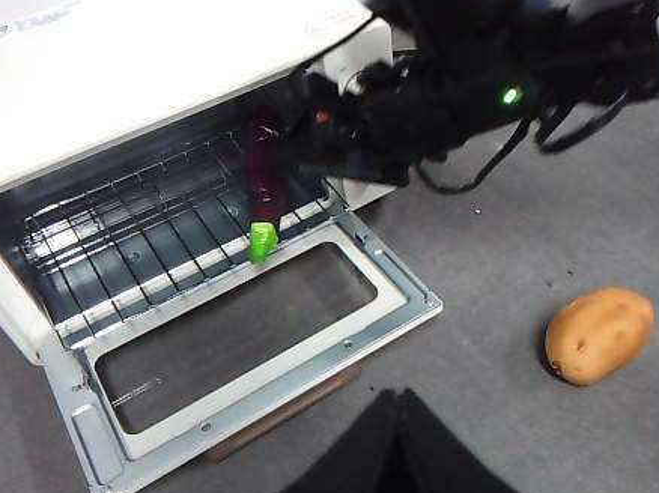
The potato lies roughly 41.6 centimetres from the fingertips.
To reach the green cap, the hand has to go left.
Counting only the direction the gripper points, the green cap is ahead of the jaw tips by 39.9 centimetres.
